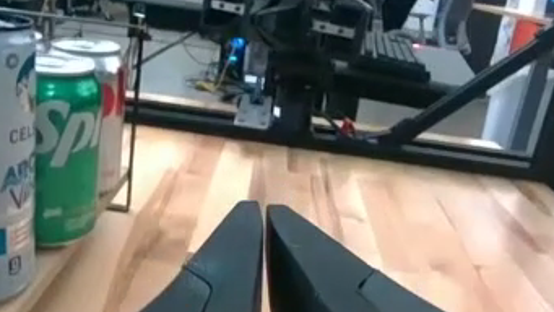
Estimate, in the real 3D scene, the distance from the spot at (346, 182) to the spot at (241, 242). around 56.0cm
Which is the far one, the spot at (522, 207) or the spot at (314, 251)? the spot at (522, 207)
Estimate the distance between the camera and the spot at (346, 182). around 63.8cm
